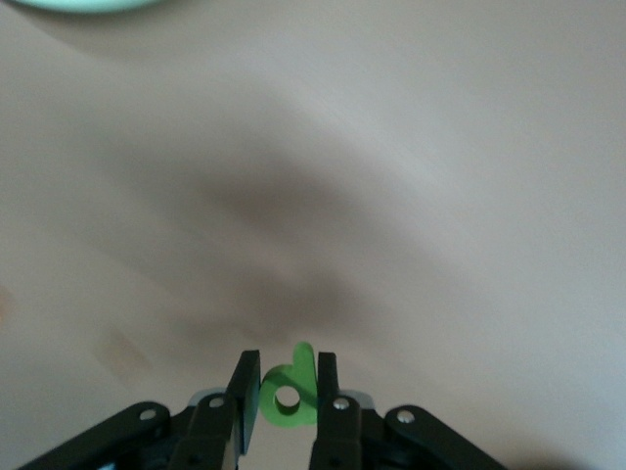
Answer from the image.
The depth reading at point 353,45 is eighteen centimetres.
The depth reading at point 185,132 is twenty centimetres.
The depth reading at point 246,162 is twenty centimetres.
